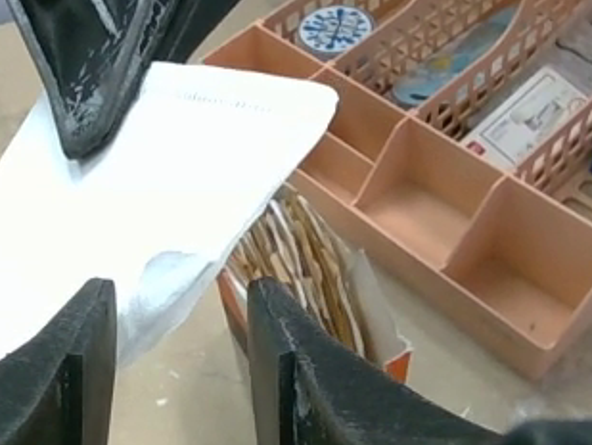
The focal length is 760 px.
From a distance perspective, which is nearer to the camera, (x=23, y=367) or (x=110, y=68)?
(x=23, y=367)

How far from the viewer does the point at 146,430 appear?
50.3cm

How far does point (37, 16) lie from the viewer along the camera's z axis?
212mm

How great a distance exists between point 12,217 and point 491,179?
1.265 ft

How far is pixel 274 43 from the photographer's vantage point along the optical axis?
2.006ft

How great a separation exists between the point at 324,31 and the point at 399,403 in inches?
22.41

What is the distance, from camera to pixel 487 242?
21.44 inches

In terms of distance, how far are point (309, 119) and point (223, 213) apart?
24 millimetres

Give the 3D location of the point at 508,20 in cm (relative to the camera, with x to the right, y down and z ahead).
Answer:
(17.9, -17.3, 67.0)

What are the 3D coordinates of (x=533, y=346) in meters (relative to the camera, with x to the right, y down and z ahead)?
(0.143, 0.075, 0.486)

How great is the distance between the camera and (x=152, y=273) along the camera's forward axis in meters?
0.145

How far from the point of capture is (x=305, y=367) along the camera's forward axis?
0.319 feet

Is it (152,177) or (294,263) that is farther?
(294,263)

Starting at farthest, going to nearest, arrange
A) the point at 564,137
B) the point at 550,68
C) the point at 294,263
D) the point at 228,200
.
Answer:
the point at 550,68 > the point at 564,137 > the point at 294,263 > the point at 228,200

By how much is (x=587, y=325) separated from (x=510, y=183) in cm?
10.8

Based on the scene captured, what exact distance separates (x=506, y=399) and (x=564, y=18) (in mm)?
320

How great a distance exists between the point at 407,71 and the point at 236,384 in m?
0.314

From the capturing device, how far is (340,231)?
1.929ft

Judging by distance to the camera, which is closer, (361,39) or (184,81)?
(184,81)

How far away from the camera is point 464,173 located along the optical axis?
53.7 centimetres

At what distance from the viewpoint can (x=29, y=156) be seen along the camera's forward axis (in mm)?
199

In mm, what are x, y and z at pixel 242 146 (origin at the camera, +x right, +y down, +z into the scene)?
(-11, -15, 150)

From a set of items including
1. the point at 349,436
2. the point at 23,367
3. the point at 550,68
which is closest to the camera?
the point at 349,436
